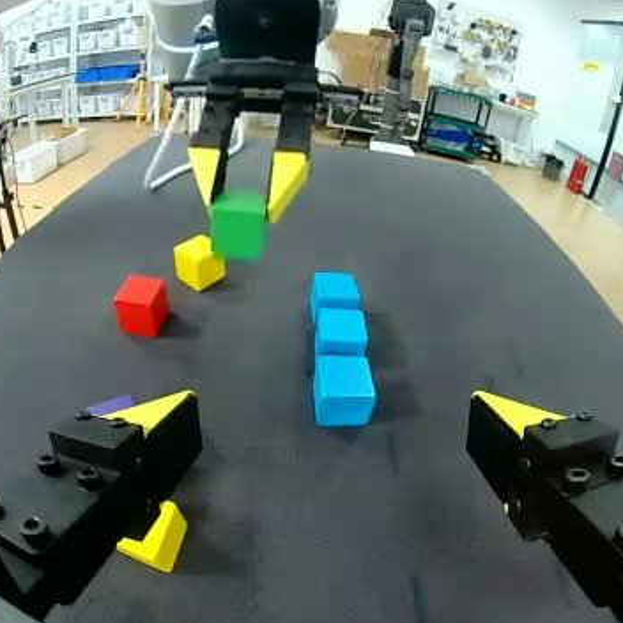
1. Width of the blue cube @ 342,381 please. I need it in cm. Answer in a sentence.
The breadth of the blue cube @ 342,381 is about 3.2cm.
